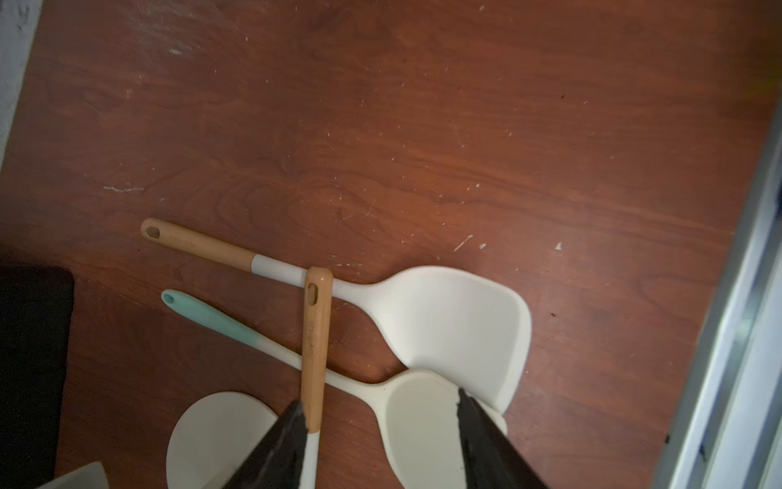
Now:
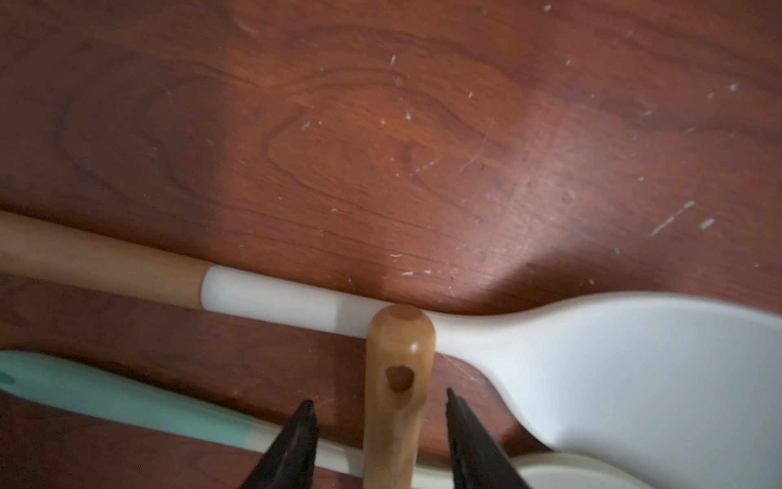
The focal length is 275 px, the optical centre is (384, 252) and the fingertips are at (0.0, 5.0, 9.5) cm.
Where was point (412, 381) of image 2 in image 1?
[317, 291]
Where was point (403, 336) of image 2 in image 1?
[316, 272]
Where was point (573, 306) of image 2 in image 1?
[403, 273]
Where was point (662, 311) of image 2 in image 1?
[442, 275]
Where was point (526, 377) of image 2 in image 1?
[389, 317]
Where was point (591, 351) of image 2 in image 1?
[417, 302]
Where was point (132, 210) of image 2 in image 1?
[234, 232]
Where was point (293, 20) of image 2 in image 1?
[301, 166]
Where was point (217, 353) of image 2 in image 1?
[253, 300]
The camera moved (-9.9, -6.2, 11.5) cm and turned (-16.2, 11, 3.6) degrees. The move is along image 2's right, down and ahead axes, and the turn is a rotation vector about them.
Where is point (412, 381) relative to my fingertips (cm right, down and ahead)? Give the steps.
In image 1: (317, 291)
Lens distortion: small
Without the rotation = (317, 291) rotated by (16.2, -11, -3.6) degrees = (258, 219)
Parallax in y = 219 - 381 = -162 px
Pixels from centre = 219 - 252 = -33 px
Depth = (focal length * move down - pixels from centre * move ahead) / parallax = (275 * (-6.2) - (-33) * 11.5) / (-162) = (-1705 - (-379.5)) / (-162) = -1325.5 / (-162) = 8.2 cm
Right of the camera: about 0.8 cm
Down from the camera: about 3.6 cm
From the fingertips = (right, down, depth) - fingertips = (0.8, 3.6, 8.2) - (0.0, 5.0, 9.5) = (0.8, -1.4, -1.3) cm
Between the fingers? no
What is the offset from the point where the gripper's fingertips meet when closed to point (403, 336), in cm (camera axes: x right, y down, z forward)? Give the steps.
In image 1: (316, 272)
Lens distortion: small
Without the rotation = (316, 272) rotated by (16.2, -11, -3.6) degrees = (253, 198)
Parallax in x = 253 - 403 = -150 px
Pixels from centre = 253 - 384 = -131 px
Depth = (focal length * move right - pixels from centre * move ahead) / parallax = (275 * (-9.9) - (-131) * 11.5) / (-150) = (-2722.5 - (-1506.5)) / (-150) = -1216 / (-150) = 8.1 cm
Right of the camera: about 0.5 cm
Down from the camera: about 2.3 cm
From the fingertips = (right, down, depth) - fingertips = (0.5, 2.3, 8.1) - (0.0, 5.0, 9.5) = (0.5, -2.7, -1.4) cm
Between the fingers? no
